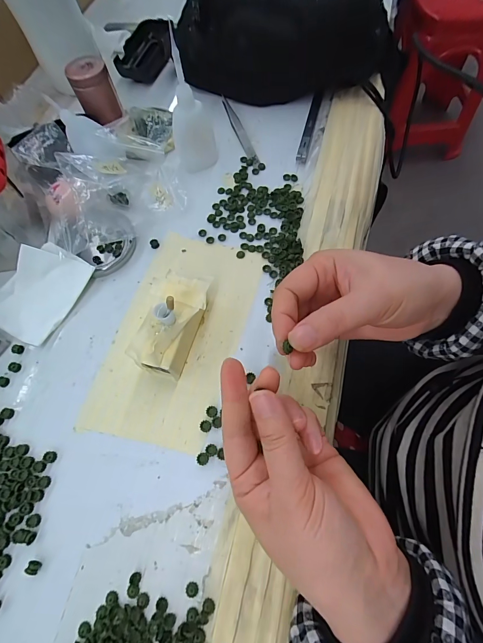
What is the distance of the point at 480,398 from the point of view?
0.217 m

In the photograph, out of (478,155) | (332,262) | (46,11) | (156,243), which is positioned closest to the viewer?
(332,262)

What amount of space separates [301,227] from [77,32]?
0.381m

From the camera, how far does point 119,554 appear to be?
0.222 meters

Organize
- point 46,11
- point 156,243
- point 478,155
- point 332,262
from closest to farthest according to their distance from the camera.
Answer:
point 332,262 → point 156,243 → point 46,11 → point 478,155

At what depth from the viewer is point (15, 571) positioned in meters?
0.221

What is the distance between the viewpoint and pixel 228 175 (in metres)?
0.357

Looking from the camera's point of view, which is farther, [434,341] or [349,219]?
[349,219]

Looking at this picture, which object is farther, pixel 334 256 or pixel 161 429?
pixel 161 429

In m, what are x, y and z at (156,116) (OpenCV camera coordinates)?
(-0.102, -0.249, 0.384)

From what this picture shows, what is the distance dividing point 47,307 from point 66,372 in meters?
0.067

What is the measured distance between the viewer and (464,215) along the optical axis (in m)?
1.345

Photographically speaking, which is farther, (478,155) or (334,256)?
(478,155)

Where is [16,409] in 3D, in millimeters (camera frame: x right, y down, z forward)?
(-190, 74, 269)

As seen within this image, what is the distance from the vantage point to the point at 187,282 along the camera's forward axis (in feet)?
0.877

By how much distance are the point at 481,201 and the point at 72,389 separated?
64.57 inches

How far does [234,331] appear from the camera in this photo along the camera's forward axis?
282mm

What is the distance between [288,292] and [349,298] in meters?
0.037

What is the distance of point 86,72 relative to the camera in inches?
13.61

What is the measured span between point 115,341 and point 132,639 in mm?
207

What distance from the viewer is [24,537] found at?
0.226m

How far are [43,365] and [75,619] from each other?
186mm

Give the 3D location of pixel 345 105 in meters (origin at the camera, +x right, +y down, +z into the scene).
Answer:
(0.125, -0.259, 0.380)
